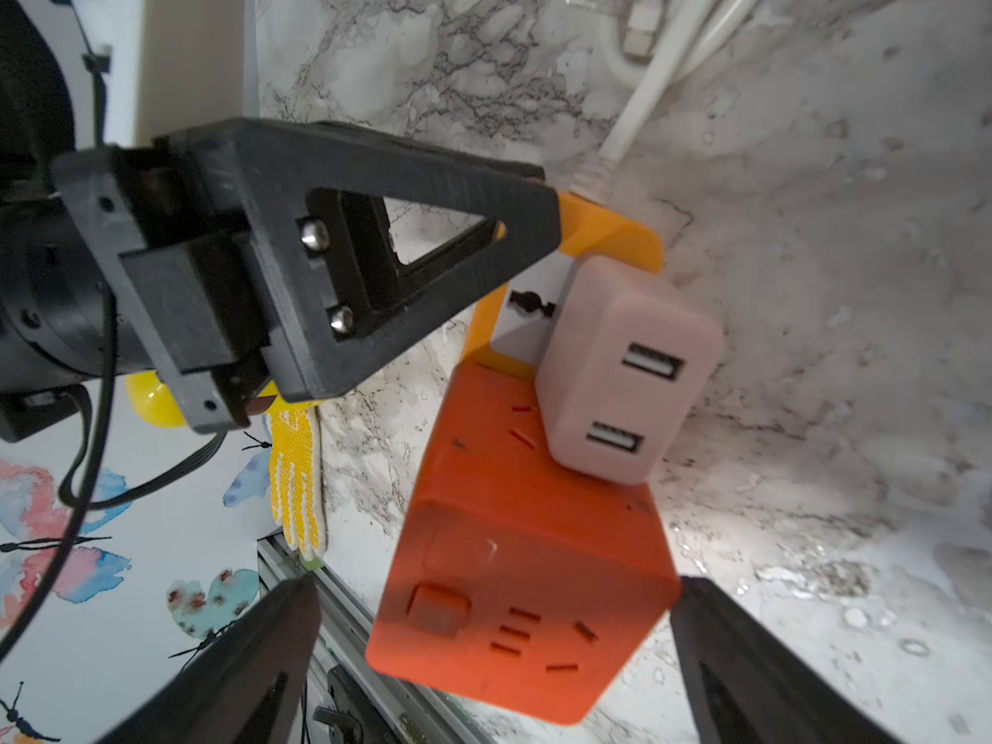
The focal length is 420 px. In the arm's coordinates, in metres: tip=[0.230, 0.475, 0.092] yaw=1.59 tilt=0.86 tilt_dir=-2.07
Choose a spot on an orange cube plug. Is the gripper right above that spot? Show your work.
Orange cube plug: pixel (521, 565)
Where the gripper would land: (485, 607)
Error right in the picture ≈ 0.012 m
Error up in the picture ≈ 0.014 m
Picture right, in the arm's axes = (cos(yaw), sin(yaw)) = (cos(1.59), sin(1.59)) = (-0.019, 1.000)
Picture up, in the arm's axes = (-sin(yaw), cos(yaw)) = (-1.000, -0.019)
Move = error right × picture right + error up × picture up = 0.012 × (-0.019, 1.000) + 0.014 × (-1.000, -0.019) = (-0.014, 0.012) m
Goal = tip + move = (0.230, 0.475) + (-0.014, 0.012) = (0.216, 0.487) m
Distance to move = √((-0.014)² + 0.012²) = 0.018 m
Lined up (within 0.02 m)? 0.018 < 0.02, so yes
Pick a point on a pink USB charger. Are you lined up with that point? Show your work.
Pink USB charger: pixel (624, 374)
Where the gripper would land: (485, 607)
Error right in the picture ≈ 0.023 m
Error up in the picture ≈ 0.050 m
Picture right, in the arm's axes = (cos(yaw), sin(yaw)) = (cos(1.59), sin(1.59)) = (-0.019, 1.000)
Picture up, in the arm's axes = (-sin(yaw), cos(yaw)) = (-1.000, -0.019)
Move = error right × picture right + error up × picture up = 0.023 × (-0.019, 1.000) + 0.050 × (-1.000, -0.019) = (-0.050, 0.022) m
Goal = tip + move = (0.230, 0.475) + (-0.050, 0.022) = (0.180, 0.497) m
Distance to move = √((-0.050)² + 0.022²) = 0.055 m
Lined up (within 0.02 m)? 0.055 ≥ 0.02, so no
